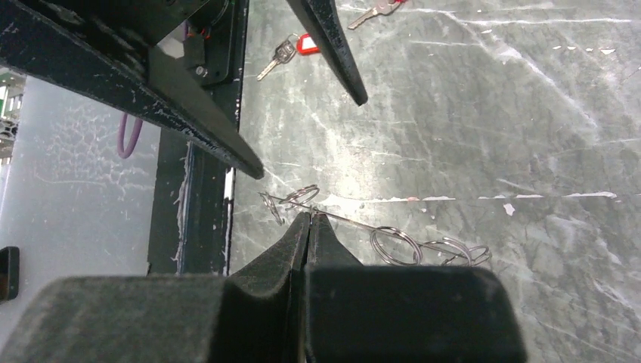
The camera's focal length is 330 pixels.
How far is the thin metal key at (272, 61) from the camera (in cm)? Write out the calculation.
True span ≈ 5.1 cm
Opposite edges: (257, 75), (293, 45)
Span in the image = √((293 − 257)² + (75 − 45)²) = 47 px
Depth = focal length × true span / span in the image = 330 × 5.1 / 47 = 35.8 cm
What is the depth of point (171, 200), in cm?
37.8
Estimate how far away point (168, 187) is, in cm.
38.4
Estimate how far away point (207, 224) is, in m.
0.354
